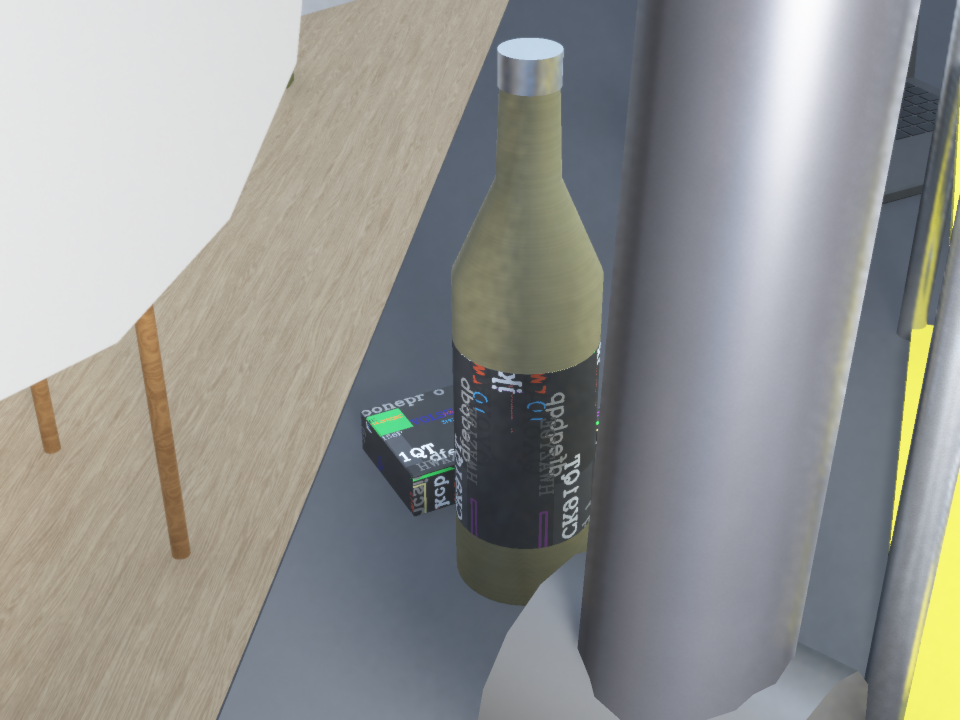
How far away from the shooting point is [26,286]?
0.516 feet

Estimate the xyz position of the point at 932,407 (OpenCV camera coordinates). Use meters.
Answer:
(0.169, 0.018, 0.511)

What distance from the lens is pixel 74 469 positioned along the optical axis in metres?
2.24

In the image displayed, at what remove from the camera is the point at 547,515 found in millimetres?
717

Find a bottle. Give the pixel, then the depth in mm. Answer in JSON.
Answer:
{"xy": [525, 348], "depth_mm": 661}

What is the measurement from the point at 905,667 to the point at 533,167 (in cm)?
27.4

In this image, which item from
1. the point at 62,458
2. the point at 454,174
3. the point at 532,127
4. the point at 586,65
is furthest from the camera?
the point at 62,458

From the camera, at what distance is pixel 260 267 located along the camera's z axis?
2.83 meters

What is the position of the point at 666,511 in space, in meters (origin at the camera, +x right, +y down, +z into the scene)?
(0.057, 0.047, 0.421)

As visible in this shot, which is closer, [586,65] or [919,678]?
[919,678]

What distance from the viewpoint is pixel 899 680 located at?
58.0 cm

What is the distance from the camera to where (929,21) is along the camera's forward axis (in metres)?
1.59

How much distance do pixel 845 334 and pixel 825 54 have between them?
0.297 ft

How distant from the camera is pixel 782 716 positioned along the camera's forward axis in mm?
450

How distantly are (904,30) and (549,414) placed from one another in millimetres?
351

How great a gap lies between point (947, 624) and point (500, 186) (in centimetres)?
33.2

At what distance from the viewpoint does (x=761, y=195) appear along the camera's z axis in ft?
1.20

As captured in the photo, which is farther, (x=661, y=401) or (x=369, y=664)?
(x=369, y=664)
